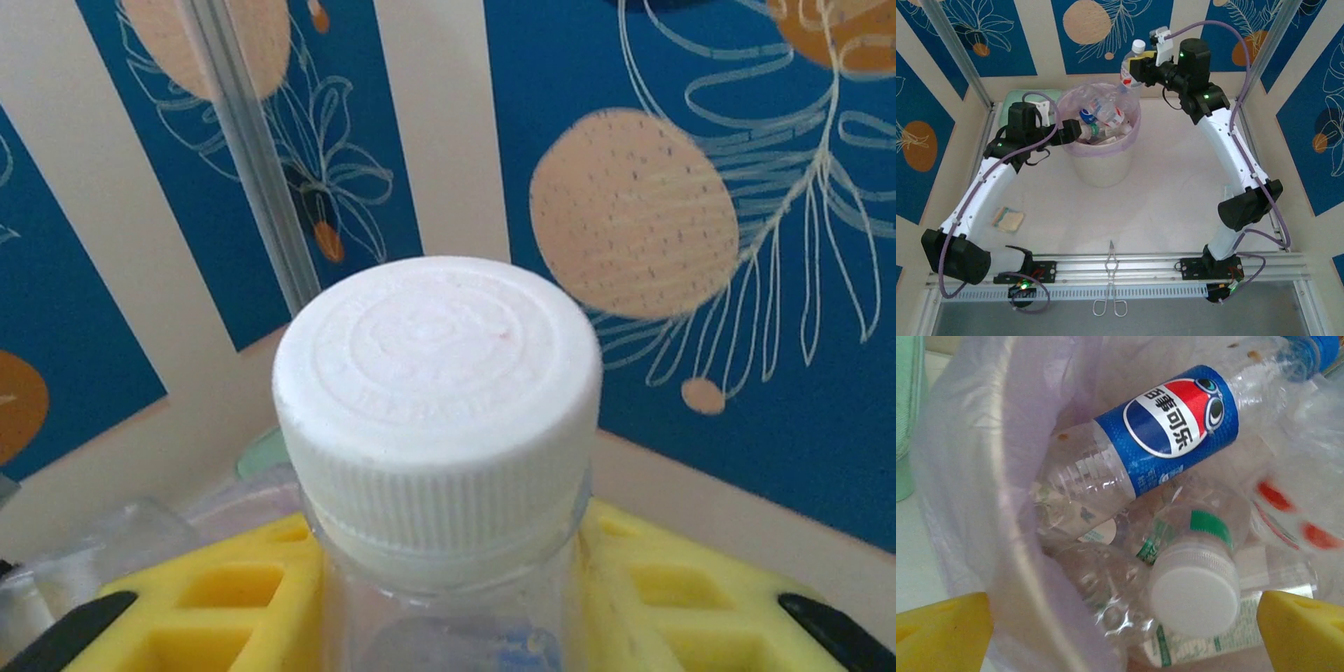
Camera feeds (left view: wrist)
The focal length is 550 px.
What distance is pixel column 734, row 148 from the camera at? 34.2 cm.
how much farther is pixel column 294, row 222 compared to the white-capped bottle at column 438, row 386 71.0 cm.
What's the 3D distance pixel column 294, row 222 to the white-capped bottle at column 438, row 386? 75.9 cm.
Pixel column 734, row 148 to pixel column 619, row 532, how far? 33.7 cm.
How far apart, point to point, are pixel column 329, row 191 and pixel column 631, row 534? 66.0 cm.
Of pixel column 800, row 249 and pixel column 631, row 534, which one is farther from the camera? Pixel column 800, row 249.
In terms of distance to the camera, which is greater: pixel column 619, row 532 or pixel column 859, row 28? Pixel column 859, row 28.
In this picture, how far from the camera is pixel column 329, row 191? 68.3 cm.
